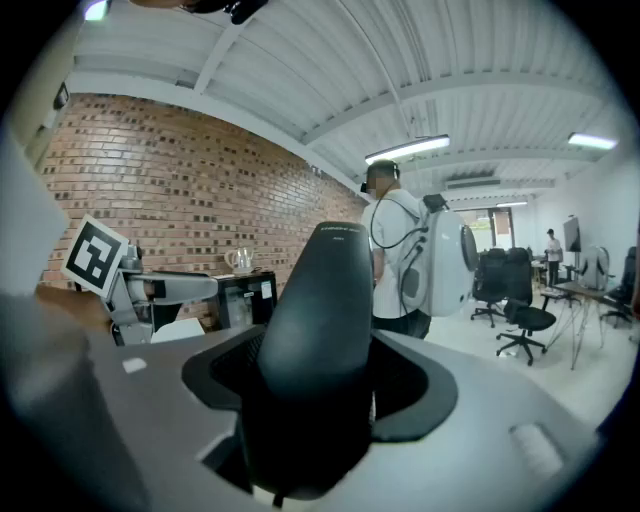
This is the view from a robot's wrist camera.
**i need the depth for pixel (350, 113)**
128.1 cm

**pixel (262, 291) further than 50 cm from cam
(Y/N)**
Y

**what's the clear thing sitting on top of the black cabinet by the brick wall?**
a clear pitcher

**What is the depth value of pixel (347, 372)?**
6.5 cm

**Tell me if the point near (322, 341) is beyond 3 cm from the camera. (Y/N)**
Y

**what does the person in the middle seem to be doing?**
they're standing and facing away, wearing a big white backpack-like device with cables and something on their head.

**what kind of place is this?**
it's an open office or workshop space with a white ceiling and a pale floor.

